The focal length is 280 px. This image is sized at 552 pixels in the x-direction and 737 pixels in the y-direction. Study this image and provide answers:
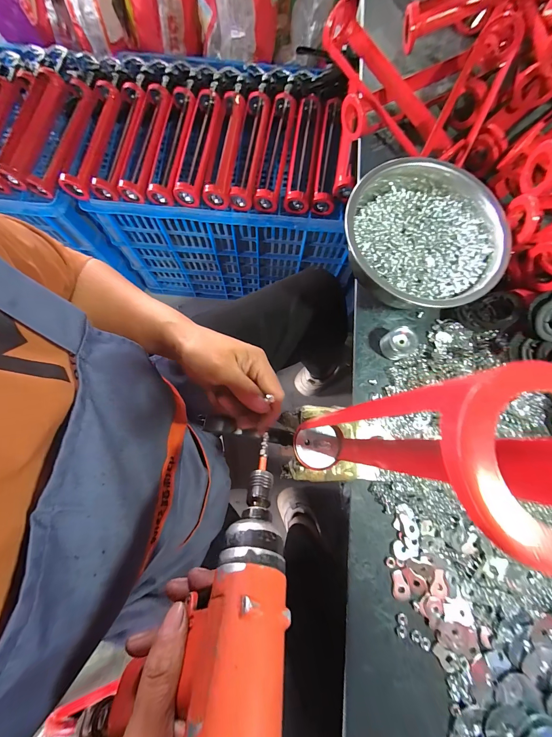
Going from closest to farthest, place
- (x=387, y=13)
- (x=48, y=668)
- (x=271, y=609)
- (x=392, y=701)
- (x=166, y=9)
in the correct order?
(x=271, y=609) → (x=48, y=668) → (x=392, y=701) → (x=387, y=13) → (x=166, y=9)

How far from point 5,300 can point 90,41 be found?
98.4cm

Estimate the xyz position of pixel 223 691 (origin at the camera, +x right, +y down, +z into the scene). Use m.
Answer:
(-0.022, 0.137, 0.123)

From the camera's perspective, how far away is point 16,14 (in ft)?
2.398

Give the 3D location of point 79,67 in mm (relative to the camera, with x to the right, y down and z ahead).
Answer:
(-430, -659, 604)

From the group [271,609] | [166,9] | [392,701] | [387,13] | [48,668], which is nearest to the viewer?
[271,609]

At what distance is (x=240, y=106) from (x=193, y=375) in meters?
0.671

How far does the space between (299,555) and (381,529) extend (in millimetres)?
431

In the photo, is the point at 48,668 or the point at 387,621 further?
the point at 387,621

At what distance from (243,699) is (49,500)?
0.497 feet

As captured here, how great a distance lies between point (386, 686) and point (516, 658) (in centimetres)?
14.1

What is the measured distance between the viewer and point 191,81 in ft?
1.991

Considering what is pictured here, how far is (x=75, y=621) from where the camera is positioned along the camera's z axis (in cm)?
18.8

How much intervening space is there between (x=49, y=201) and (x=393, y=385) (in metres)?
0.773

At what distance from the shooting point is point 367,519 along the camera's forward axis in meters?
0.332

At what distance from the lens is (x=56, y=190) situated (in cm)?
58.2

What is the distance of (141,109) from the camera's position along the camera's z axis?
61.7cm

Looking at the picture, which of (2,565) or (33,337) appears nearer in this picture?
(2,565)

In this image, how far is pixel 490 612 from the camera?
1.023 ft

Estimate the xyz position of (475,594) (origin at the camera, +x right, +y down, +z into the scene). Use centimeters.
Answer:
(21.8, 24.6, 31.6)

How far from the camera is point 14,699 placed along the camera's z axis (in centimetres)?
15.9

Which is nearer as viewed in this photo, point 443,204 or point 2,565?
point 2,565

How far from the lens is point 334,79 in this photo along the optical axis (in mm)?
587
